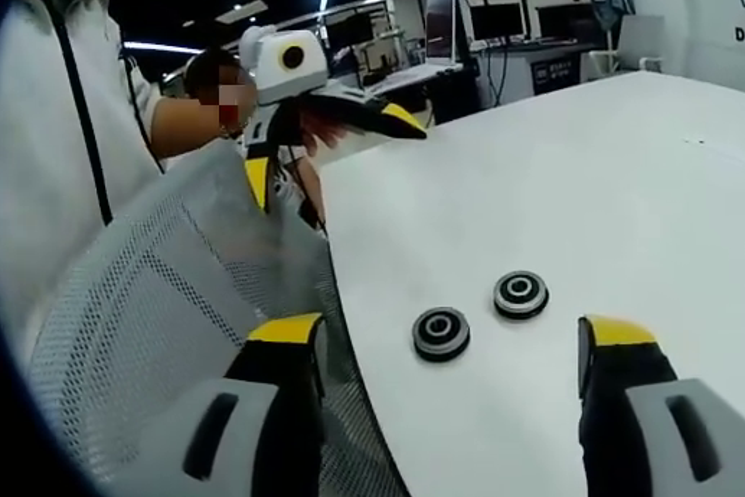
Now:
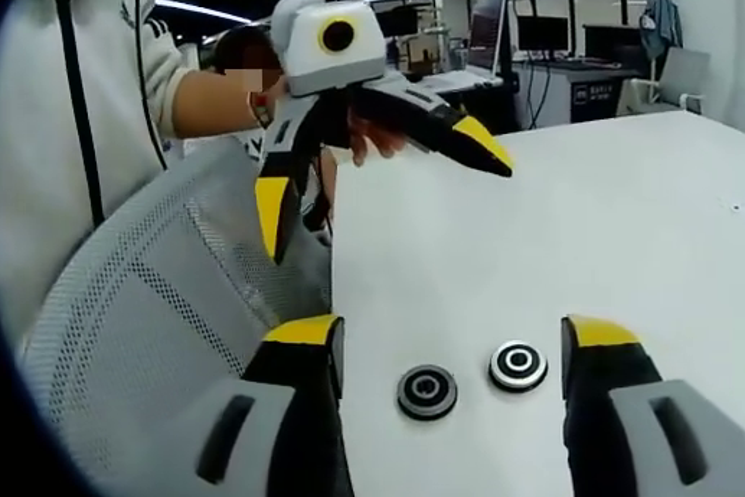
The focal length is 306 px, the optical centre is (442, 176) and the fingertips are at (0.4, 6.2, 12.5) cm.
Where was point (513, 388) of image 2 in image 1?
[518, 313]
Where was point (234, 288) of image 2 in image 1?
[238, 274]
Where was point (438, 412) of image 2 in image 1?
[453, 349]
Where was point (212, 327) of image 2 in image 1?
[220, 313]
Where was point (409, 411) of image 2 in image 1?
[425, 352]
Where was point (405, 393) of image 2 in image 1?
[420, 335]
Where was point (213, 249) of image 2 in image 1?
[217, 240]
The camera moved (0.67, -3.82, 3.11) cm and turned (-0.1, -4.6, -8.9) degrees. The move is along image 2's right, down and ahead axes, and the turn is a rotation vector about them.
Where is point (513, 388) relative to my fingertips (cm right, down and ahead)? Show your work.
Same point in image 1: (518, 313)
Lens distortion: too large to triangulate
Estimated depth ≈ 17.5 cm
Right of the camera ≈ 5.1 cm
Down from the camera ≈ 15.0 cm
From the fingertips = (right, down, depth) - fingertips = (5.1, 15.0, 17.5) - (0.4, 6.2, 12.5) = (4.7, 8.8, 5.0) cm
Is that point where the fingertips would close? no
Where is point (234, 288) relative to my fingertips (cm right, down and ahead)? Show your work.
Same point in image 1: (238, 274)
Lens distortion: too large to triangulate
Estimated depth ≈ 19.8 cm
Right of the camera ≈ -17.2 cm
Down from the camera ≈ 9.3 cm
From the fingertips = (right, down, depth) - fingertips = (-17.2, 9.3, 19.8) - (0.4, 6.2, 12.5) = (-17.6, 3.1, 7.3) cm
Is that point where the fingertips would close? no
